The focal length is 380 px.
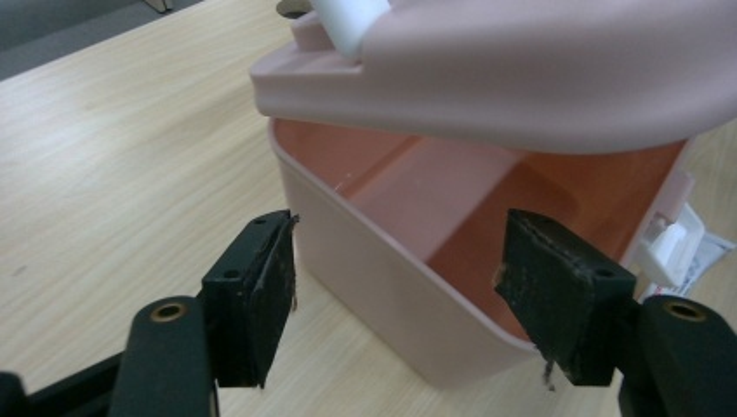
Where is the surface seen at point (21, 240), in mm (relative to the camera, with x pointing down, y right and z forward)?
(23, -241, 260)

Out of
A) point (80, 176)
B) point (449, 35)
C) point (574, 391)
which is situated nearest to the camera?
point (449, 35)

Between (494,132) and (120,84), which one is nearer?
(494,132)

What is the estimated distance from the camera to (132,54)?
0.381 meters

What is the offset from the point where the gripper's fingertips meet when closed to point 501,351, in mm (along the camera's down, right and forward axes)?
(45, 38, 22)

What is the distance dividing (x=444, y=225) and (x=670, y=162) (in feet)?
0.468

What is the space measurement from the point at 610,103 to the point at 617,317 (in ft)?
0.138

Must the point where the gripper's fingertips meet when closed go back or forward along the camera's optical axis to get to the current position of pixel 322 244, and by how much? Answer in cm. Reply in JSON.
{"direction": "forward", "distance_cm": 8.7}

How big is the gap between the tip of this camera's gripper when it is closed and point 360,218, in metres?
0.038

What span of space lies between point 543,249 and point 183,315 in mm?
75

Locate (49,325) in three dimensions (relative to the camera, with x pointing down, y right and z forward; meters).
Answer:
(0.073, -0.196, 0.231)

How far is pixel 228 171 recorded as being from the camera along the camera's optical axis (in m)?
0.309

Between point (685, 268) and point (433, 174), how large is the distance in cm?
18.3

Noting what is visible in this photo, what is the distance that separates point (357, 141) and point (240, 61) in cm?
19.7

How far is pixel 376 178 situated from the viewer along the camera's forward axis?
12.19 inches

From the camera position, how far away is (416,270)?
5.49 inches

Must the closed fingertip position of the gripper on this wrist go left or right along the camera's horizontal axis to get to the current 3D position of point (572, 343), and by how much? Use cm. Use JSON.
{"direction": "right", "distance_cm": 3.0}

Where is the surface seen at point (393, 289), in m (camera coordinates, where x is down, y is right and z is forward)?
(0.037, 0.012, 0.169)

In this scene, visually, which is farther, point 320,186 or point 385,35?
point 320,186

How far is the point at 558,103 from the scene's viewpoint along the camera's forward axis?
0.262ft

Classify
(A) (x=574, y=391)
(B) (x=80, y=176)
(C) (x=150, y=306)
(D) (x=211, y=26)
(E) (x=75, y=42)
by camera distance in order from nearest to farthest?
(C) (x=150, y=306)
(A) (x=574, y=391)
(B) (x=80, y=176)
(D) (x=211, y=26)
(E) (x=75, y=42)

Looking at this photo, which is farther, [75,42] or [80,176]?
[75,42]

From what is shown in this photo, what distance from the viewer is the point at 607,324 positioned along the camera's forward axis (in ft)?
0.230

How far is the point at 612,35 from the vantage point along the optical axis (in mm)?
70

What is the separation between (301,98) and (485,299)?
19.3cm

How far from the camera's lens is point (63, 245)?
261 millimetres

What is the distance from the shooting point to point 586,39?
0.235ft
